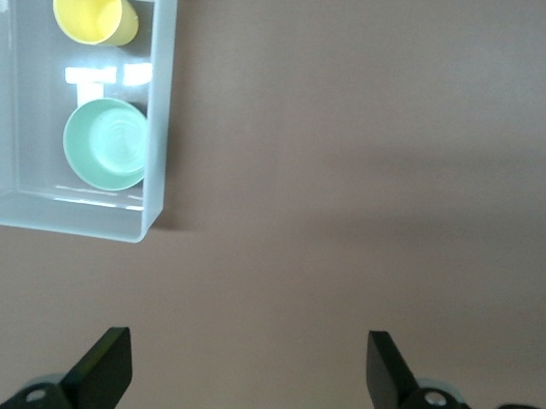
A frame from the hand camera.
Of the two, the yellow cup located at (89,6) and point (520,260), the farther is point (520,260).
From where the picture was taken, point (341,267) is about five hundred ninety-three millimetres away.
The range from the camera to the pale mint bowl located at (105,142) is five hundred sixty-one millimetres.
In the depth comparison of point (393,4) and point (265,249), the closer one is point (393,4).
Point (191,292) is farther from the camera than point (415,29) by ninety-nine millimetres.
